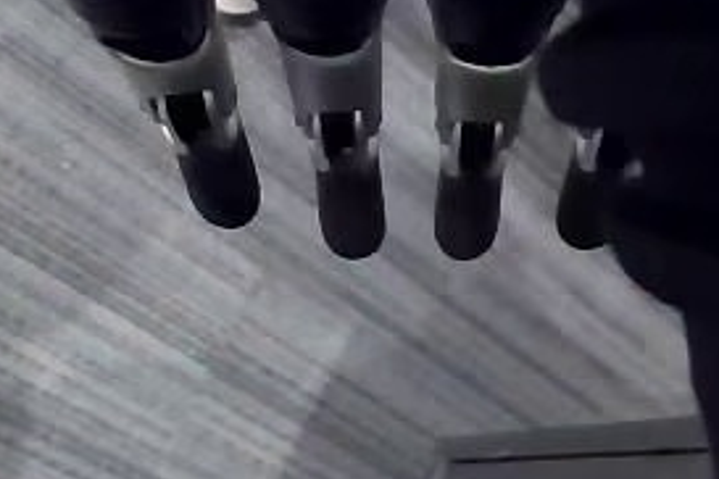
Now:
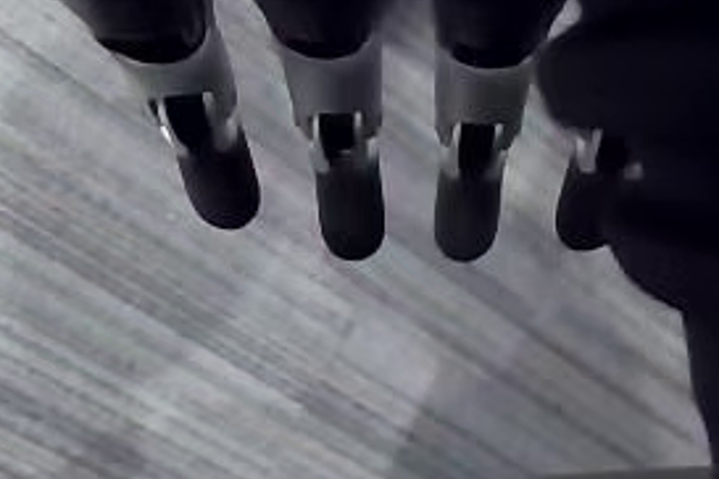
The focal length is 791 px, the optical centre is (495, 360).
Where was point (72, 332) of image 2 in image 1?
out of view
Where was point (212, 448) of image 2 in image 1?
[108, 410]
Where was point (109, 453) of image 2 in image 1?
out of view
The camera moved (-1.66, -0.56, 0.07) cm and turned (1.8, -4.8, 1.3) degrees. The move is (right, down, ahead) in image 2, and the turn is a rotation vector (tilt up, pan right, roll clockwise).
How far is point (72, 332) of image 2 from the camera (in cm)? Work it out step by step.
In image 1: out of view, so can't triangulate
Estimated depth ≈ 54.4 cm
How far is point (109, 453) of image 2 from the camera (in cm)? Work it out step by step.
In image 1: out of view, so can't triangulate
Estimated depth ≈ 54.8 cm
